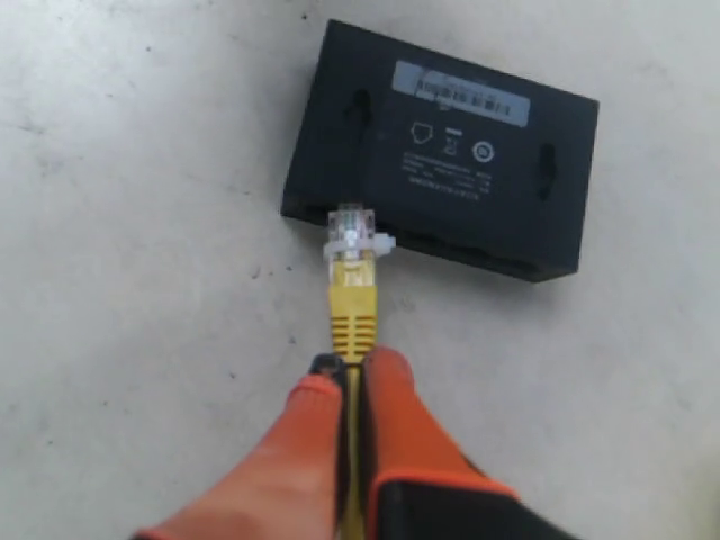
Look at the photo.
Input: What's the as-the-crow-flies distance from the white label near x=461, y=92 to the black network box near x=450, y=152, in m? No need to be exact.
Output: Approximately 0.02 m
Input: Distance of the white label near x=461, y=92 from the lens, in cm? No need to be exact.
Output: Approximately 15 cm
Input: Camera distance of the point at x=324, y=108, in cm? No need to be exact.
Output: Approximately 15 cm
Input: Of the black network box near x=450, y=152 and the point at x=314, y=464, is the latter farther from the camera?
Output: No
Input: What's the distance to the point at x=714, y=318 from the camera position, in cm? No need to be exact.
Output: Approximately 18 cm
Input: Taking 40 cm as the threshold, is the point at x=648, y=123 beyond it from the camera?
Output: No
